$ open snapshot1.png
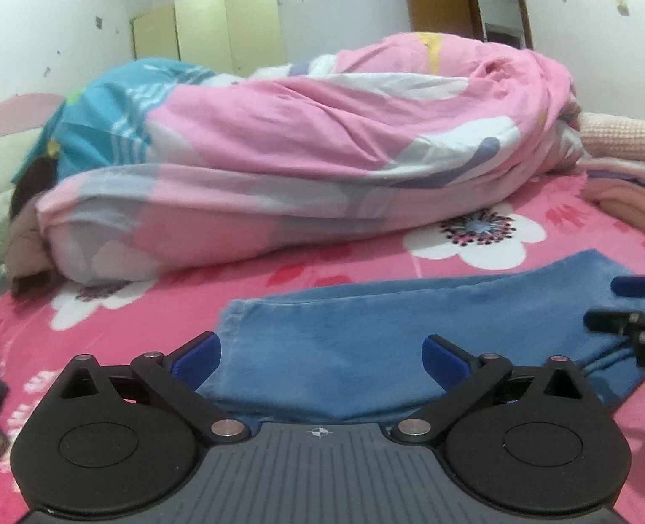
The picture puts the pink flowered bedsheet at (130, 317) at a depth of 13.9 in.
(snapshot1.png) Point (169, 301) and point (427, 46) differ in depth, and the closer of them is point (169, 301).
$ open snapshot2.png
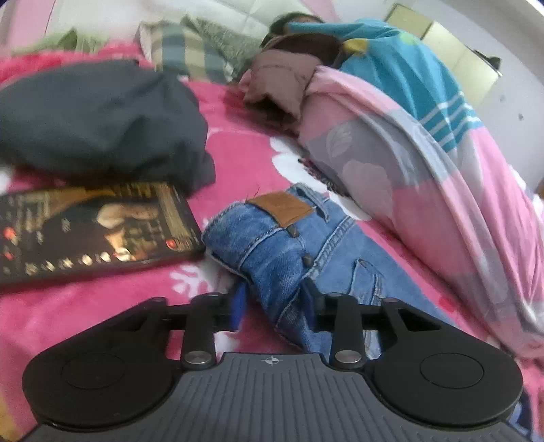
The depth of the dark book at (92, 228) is 5.3 in.
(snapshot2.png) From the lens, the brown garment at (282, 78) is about 15.7 in away.
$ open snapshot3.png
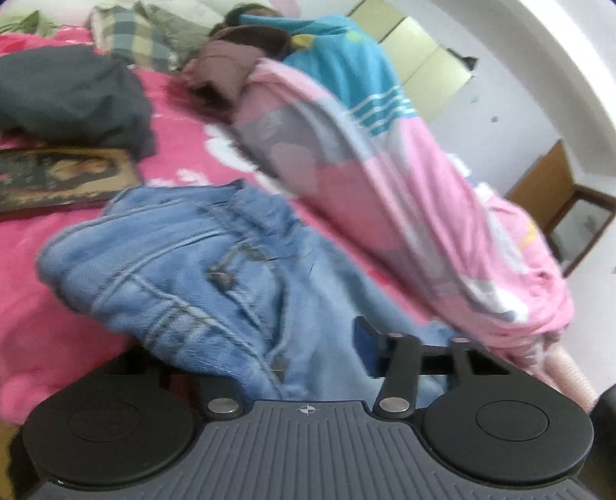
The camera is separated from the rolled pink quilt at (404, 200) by 18.9 in.
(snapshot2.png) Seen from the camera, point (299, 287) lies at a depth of 5.3 in.
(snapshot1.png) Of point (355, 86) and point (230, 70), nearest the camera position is point (355, 86).
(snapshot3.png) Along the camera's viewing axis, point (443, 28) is 76.5 in out.
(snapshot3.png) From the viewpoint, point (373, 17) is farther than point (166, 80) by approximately 47.5 in.
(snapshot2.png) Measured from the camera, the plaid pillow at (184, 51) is 18.0 in away.
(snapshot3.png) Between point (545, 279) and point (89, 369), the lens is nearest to point (89, 369).
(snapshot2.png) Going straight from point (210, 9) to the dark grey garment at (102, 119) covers 27.6 in.
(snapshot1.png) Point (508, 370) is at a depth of 3.1 in.
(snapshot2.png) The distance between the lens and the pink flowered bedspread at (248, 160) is 13.3 in.
